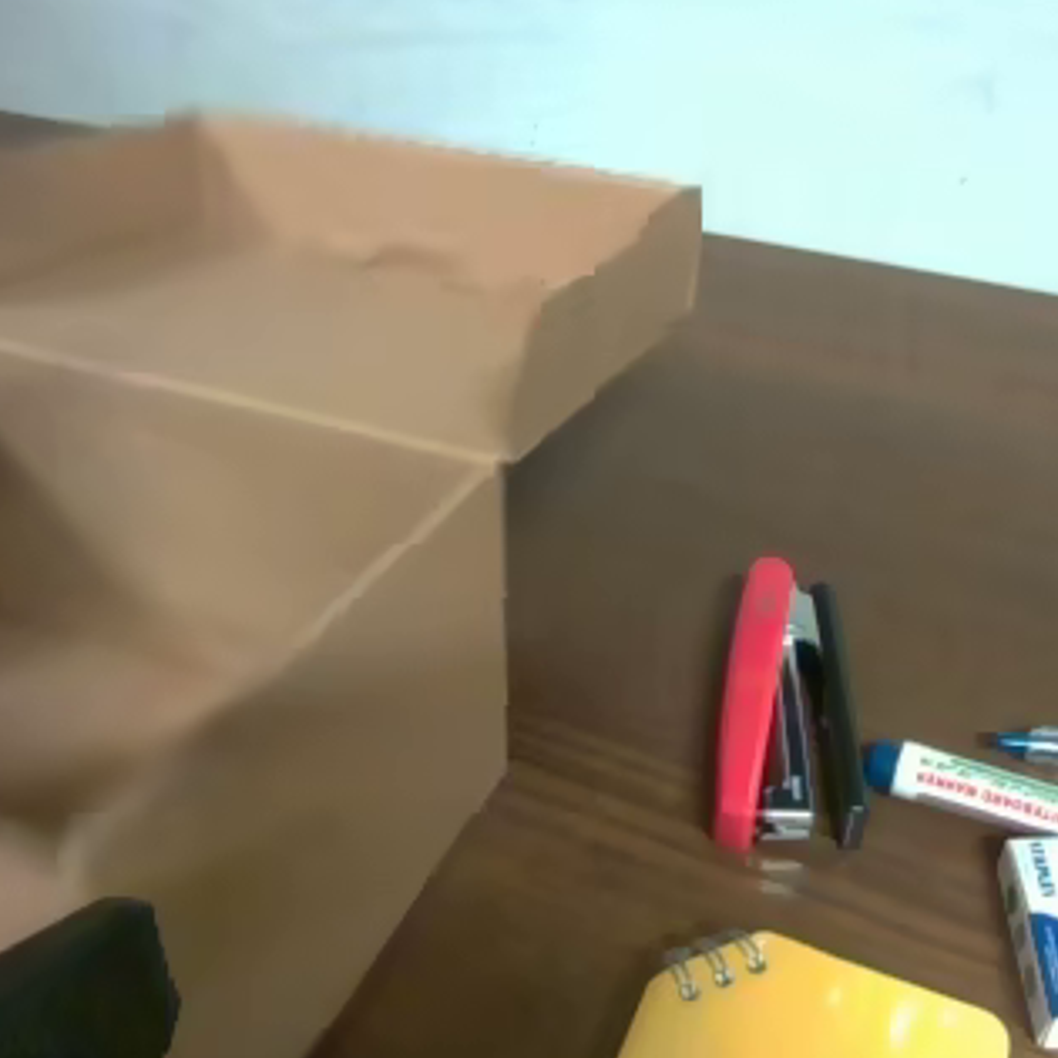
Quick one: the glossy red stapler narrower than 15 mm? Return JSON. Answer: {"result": false}
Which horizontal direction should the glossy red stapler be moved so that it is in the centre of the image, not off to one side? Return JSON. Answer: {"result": "left"}
